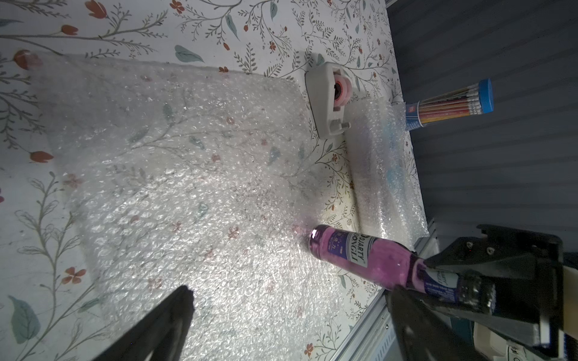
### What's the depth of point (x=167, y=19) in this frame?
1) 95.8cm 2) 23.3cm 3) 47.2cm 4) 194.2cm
2)

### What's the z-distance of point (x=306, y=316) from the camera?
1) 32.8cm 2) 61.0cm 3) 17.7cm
1)

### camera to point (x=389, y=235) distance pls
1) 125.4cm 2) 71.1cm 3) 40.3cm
3)

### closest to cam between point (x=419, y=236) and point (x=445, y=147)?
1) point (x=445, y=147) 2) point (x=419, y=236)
2)

